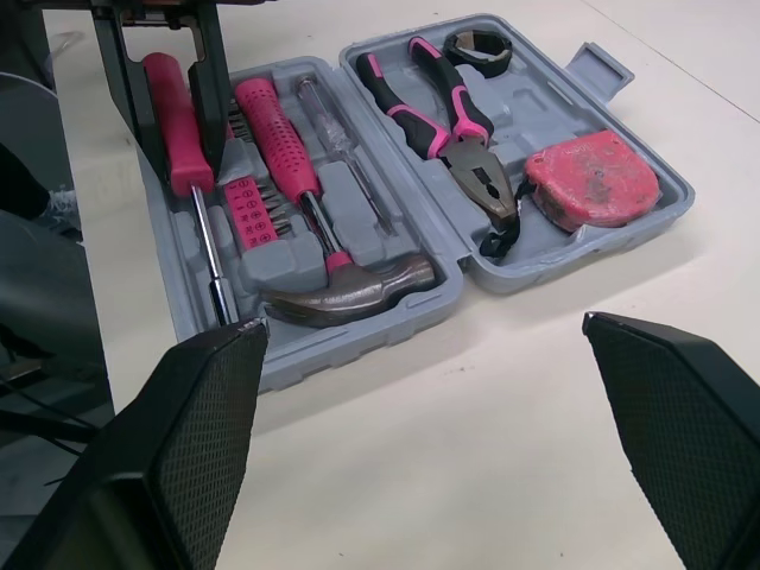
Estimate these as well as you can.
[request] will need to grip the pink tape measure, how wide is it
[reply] 6.1 centimeters
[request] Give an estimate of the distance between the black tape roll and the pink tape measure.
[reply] 15.0 centimeters
